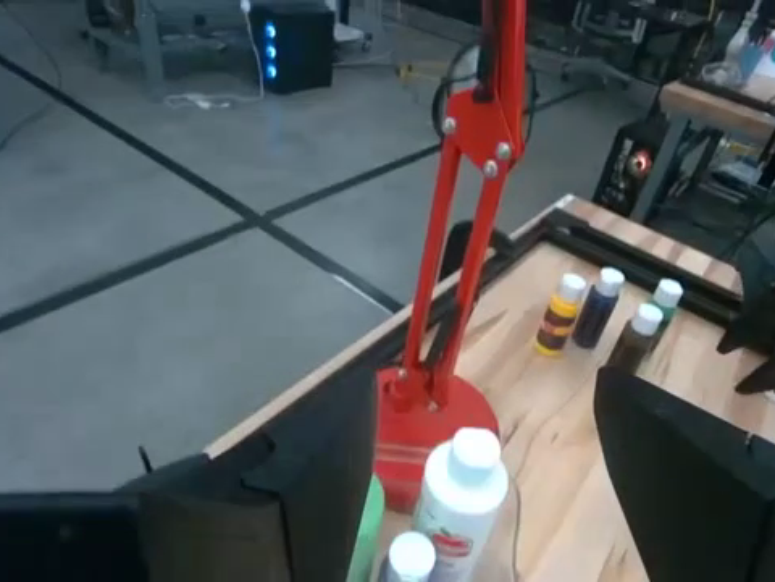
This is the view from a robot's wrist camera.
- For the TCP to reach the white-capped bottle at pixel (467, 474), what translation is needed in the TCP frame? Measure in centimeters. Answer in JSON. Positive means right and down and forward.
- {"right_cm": -0.1, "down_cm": 13.5, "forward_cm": 14.0}
